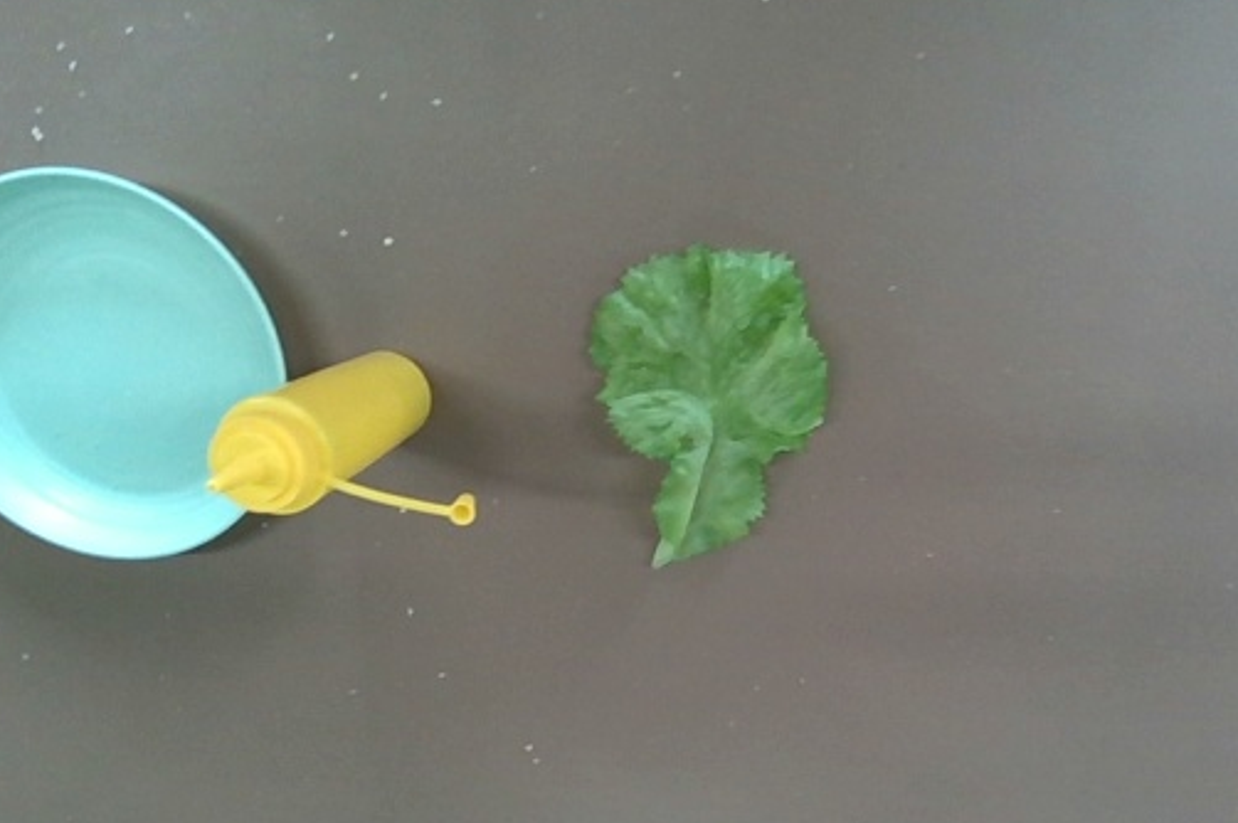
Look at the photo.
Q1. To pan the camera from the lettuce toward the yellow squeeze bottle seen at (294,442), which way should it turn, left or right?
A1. left

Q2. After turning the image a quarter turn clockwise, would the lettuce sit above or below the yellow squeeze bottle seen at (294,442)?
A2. below

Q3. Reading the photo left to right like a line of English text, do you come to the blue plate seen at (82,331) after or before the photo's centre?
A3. before

